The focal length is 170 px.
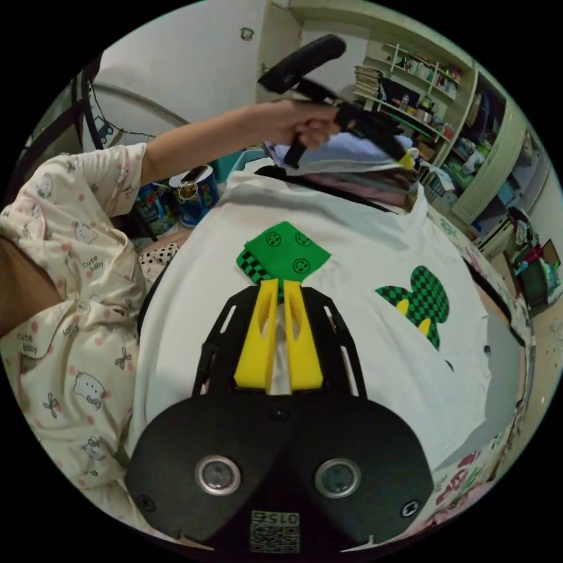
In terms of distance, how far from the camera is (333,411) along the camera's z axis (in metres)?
0.044

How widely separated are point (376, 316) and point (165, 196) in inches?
65.61

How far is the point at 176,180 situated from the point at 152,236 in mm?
488

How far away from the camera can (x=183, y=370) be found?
0.750 feet

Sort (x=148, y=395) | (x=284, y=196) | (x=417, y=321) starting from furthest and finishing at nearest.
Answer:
(x=284, y=196) → (x=417, y=321) → (x=148, y=395)

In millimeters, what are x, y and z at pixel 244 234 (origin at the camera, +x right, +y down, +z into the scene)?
(-76, -116, 359)

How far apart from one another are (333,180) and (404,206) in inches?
13.86

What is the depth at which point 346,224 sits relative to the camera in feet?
1.330

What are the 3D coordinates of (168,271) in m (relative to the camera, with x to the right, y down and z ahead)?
(-0.227, -0.029, 0.299)

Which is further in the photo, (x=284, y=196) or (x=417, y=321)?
(x=284, y=196)

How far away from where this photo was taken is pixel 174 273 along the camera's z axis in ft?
0.988

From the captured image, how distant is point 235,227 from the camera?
0.368 m

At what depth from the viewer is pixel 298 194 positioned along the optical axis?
1.460 ft

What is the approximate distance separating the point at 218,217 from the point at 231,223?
4.8 cm

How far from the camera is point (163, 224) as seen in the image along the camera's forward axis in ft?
4.091

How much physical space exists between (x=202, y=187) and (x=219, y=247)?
1.094 m

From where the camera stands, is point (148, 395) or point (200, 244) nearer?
point (148, 395)

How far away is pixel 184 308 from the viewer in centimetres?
27.6

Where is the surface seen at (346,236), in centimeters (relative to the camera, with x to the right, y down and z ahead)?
(17.3, -12.5, 38.5)

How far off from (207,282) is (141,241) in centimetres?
152.2

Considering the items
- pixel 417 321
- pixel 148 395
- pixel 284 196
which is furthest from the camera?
pixel 284 196

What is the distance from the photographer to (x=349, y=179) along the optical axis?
1.671 feet
